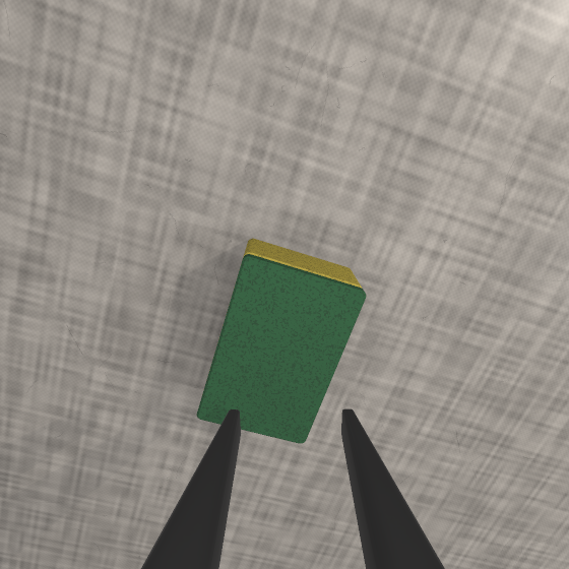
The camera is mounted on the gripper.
Operator: Need depth of the spot at (337,531) from the camera.
Robot: 0.261 m
Operator: How far away does the sponge at (280,340) sit from the point where this was shot?
Robot: 0.170 m
Operator: Measure how far the sponge at (280,340) and the spot at (117,307) are from each other.
Robot: 0.093 m
Operator: What distance is the spot at (552,548) from the camera at?
Robot: 0.272 m
Operator: Quick one: depth of the spot at (117,307)?
Robot: 0.203 m
Operator: The spot at (294,370) is how far from the camera?
Robot: 0.176 m
Operator: If I'm looking through this camera, how far away is the spot at (145,505)?
Robot: 0.249 m
Operator: Work out how far the spot at (78,422) is from the camera's viewpoint.
Robot: 0.227 m
